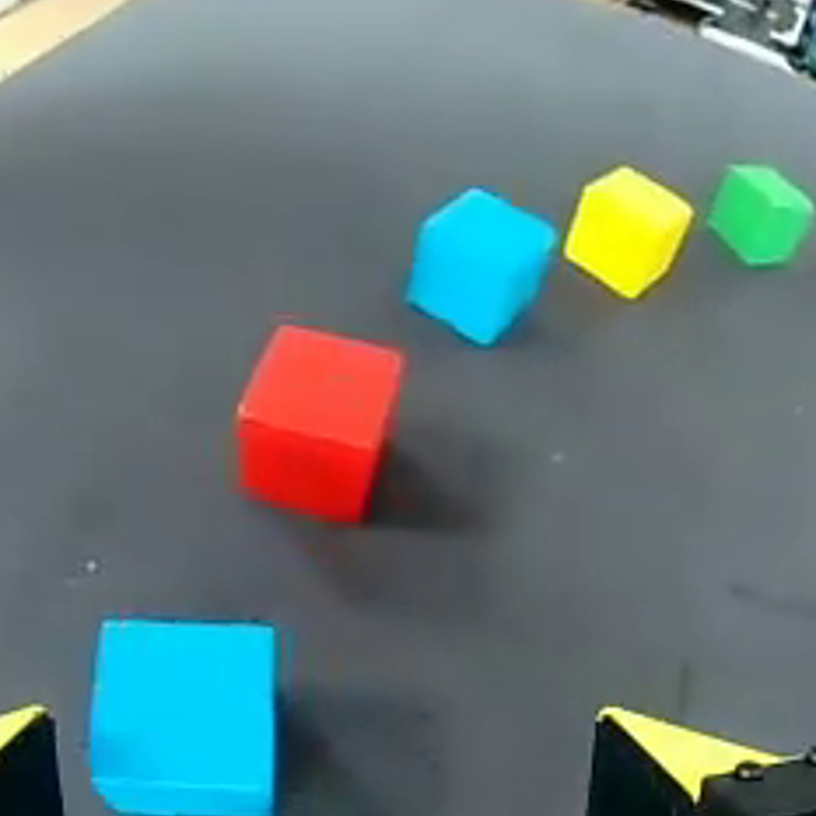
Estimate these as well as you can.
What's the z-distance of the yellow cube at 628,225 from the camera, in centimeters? 22.5 cm
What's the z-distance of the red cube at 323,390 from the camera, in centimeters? 16.0 cm
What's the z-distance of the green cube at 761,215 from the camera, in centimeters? 25.1 cm
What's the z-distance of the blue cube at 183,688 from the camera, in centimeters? 11.8 cm
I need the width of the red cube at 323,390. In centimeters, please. 3.0 cm
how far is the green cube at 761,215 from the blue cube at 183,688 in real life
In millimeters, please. 270 mm
